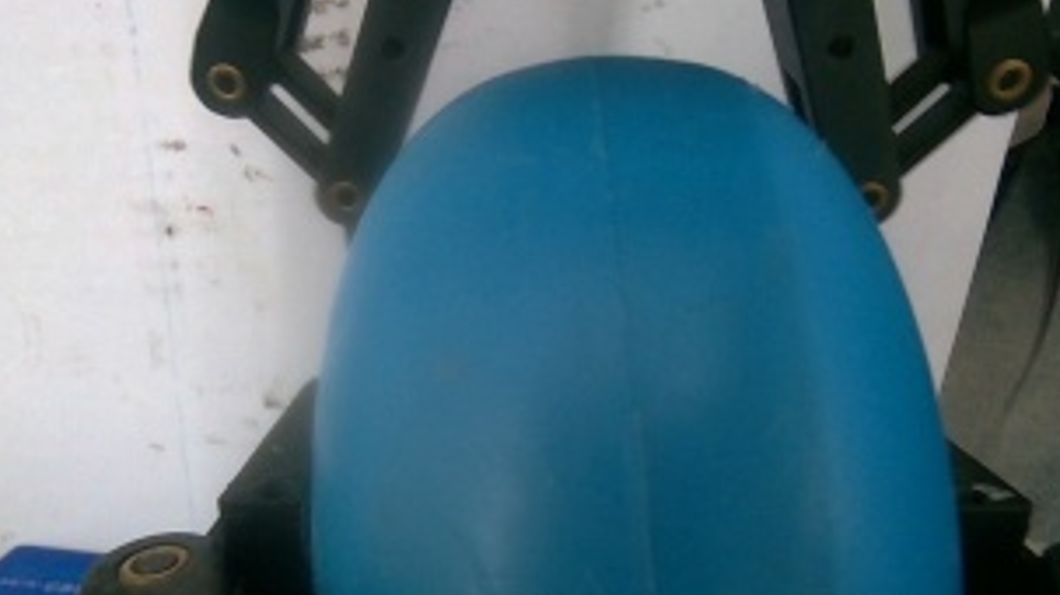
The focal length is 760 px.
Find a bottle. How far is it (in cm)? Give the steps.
Pixel: (627, 407)
Edges: (316, 421), (939, 421)
Apparent span = 939 - 316 = 623 px
True span: about 5.8 cm
Distance from the camera = focal length * true span / apparent span = 760 * 5.8 / 623 = 7.1 cm
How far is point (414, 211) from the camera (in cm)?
7.5
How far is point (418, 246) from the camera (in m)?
0.073
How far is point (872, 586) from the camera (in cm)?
6.2
